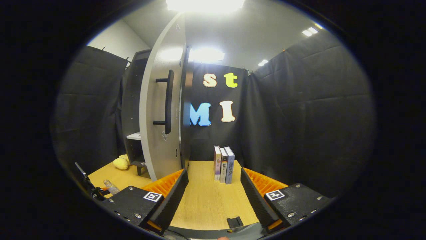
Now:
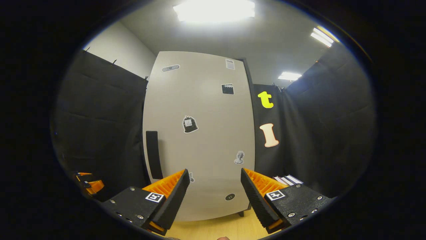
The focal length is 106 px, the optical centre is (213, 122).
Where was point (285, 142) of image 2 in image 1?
[242, 119]
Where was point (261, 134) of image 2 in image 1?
[219, 109]
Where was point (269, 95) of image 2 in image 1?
[235, 76]
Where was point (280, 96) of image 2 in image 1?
[247, 78]
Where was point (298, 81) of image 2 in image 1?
[263, 67]
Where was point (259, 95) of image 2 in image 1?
[225, 75]
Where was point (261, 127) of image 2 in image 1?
[220, 103]
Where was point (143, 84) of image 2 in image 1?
[124, 64]
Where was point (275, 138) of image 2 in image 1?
[232, 115]
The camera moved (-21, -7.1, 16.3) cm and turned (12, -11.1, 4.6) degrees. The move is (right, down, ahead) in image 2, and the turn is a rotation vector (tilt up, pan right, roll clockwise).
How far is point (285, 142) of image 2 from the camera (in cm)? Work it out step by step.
Same point in image 1: (242, 119)
Lens distortion: too large to triangulate
Depth by eye ≈ 95.5 cm
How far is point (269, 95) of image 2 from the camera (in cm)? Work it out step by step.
Same point in image 1: (235, 76)
Lens distortion: too large to triangulate
Depth by eye ≈ 122.5 cm
